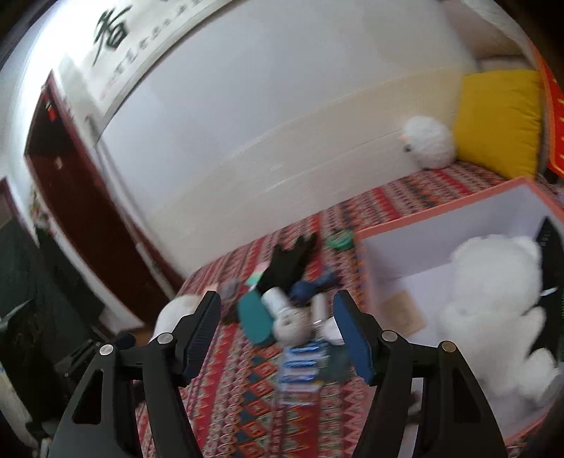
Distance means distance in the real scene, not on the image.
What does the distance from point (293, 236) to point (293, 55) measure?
23.29 inches

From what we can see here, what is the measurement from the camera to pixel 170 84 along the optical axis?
0.596 metres

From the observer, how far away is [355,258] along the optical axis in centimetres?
45.0

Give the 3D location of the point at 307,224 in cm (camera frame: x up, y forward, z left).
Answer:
(5.6, 68.5, -10.3)

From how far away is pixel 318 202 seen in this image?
755mm

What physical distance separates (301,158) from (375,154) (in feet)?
0.813

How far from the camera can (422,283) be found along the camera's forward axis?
0.305 meters

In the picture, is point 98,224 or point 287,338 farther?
point 98,224

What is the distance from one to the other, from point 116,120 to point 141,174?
0.305 meters

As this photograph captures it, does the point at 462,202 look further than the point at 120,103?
No

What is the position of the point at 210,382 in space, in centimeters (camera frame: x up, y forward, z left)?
(-28.3, 37.0, 13.0)

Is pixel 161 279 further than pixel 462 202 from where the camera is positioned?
Yes

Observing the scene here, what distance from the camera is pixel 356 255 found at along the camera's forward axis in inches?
17.81

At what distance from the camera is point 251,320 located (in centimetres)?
43.0

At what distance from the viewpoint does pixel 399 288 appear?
0.328 metres

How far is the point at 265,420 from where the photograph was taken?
25.6 cm

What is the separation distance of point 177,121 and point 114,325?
2.287 metres

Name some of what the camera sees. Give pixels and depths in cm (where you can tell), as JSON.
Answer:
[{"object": "blue-and-white pack", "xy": [303, 366], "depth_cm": 31.0}, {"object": "round white plush", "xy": [428, 143], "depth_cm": 48.1}, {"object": "orange-rimmed white box", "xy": [416, 226], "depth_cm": 27.9}, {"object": "yellow cushion", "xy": [501, 120]}, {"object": "black garment", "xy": [289, 264], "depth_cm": 51.0}, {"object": "teal flat case", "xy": [256, 317], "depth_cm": 42.6}]
